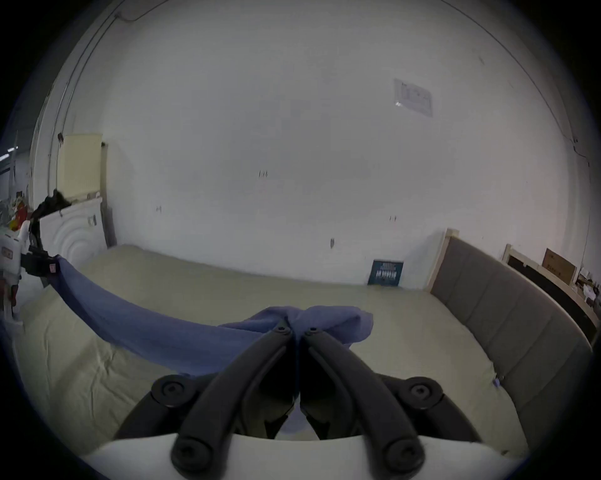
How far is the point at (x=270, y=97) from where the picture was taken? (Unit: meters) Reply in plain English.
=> The photo places the point at (x=270, y=97) at a depth of 0.608 metres.
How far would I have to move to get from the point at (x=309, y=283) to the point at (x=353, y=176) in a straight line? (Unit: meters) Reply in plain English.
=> Straight-line distance, the point at (x=309, y=283) to the point at (x=353, y=176): 0.512 metres.
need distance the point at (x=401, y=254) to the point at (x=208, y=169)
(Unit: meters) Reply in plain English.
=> The point at (x=401, y=254) and the point at (x=208, y=169) are 1.024 metres apart.
